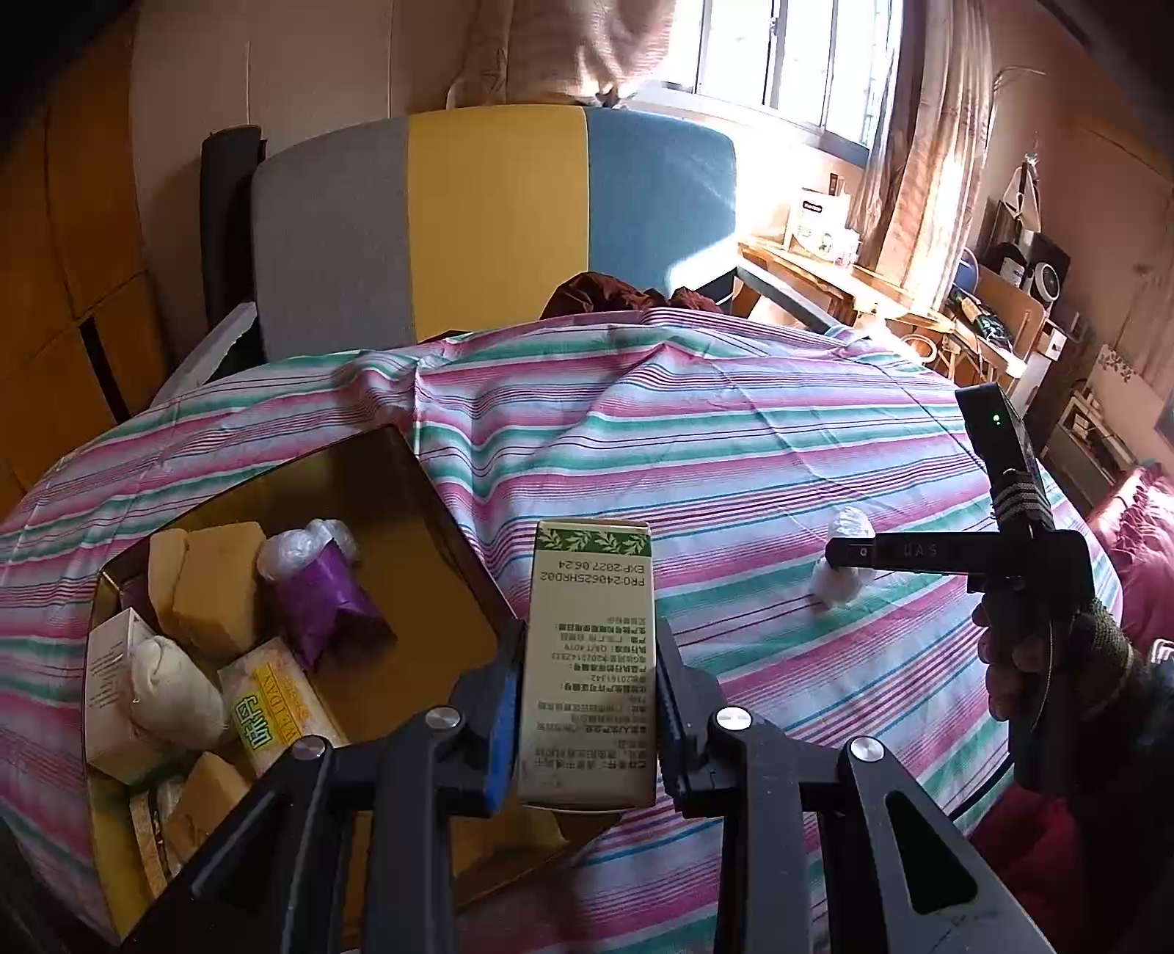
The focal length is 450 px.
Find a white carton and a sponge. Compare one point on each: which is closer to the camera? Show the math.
White carton: pixel (588, 684), depth ≈ 9.4 cm
Sponge: pixel (213, 607), depth ≈ 18.3 cm
Compare the depths: 9.4 < 18.3
Answer: white carton
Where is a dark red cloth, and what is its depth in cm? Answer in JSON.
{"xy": [585, 293], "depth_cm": 66.6}
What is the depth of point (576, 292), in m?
0.665
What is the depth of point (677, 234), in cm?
87.3
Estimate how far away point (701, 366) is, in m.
0.487
